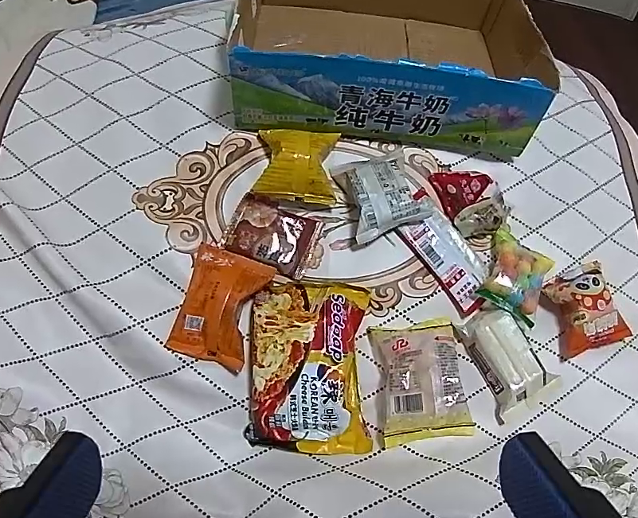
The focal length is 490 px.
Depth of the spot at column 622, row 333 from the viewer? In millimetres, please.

424

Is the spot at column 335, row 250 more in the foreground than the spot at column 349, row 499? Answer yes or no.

No

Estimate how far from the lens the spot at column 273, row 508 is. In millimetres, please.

360

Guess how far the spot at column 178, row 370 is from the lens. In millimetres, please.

402

